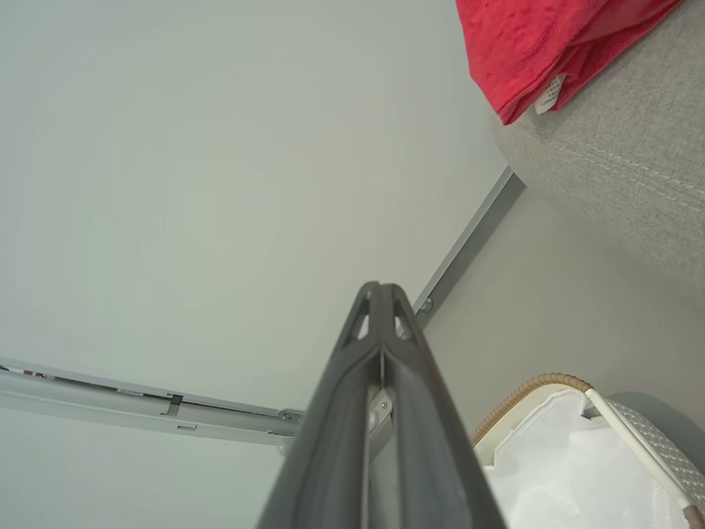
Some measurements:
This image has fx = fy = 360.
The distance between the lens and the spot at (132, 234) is 64 centimetres.
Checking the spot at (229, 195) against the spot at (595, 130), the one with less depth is the spot at (595, 130).
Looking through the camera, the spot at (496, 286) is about 70 centimetres away.
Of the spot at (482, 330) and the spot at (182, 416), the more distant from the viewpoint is the spot at (182, 416).
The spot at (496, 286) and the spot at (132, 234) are 67 centimetres apart.
